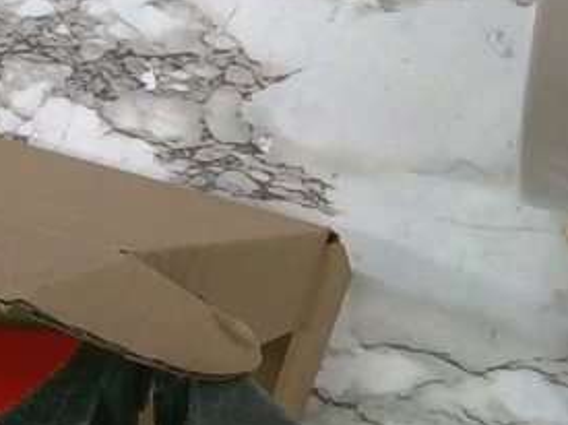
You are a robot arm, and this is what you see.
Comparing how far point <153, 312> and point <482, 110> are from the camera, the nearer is point <153, 312>.
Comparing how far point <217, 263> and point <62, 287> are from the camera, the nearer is point <62, 287>.
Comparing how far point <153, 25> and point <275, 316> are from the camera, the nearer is point <275, 316>.
